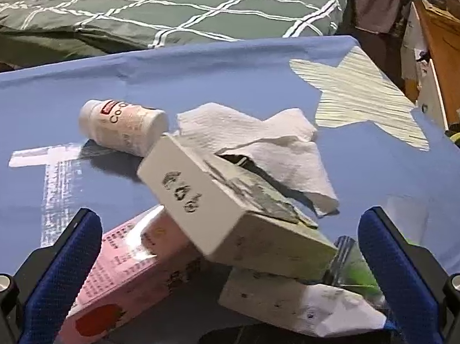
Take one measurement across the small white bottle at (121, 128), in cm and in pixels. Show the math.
True size ~ 4.5 cm
Opposite edges: (116, 151), (127, 103)
Apparent size = sqrt((127 - 116)**2 + (151 - 103)**2) = 49 px
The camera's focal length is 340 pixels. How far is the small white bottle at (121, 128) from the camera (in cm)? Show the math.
Distance = focal length * true size / apparent size = 340 * 4.5 / 49 = 31.2 cm
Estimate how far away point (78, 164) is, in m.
0.298
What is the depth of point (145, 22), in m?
1.072
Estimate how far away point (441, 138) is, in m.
0.356
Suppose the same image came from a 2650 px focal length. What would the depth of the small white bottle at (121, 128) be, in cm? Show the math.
Distance = focal length * true size / apparent size = 2650 * 4.5 / 49 = 243.4 cm
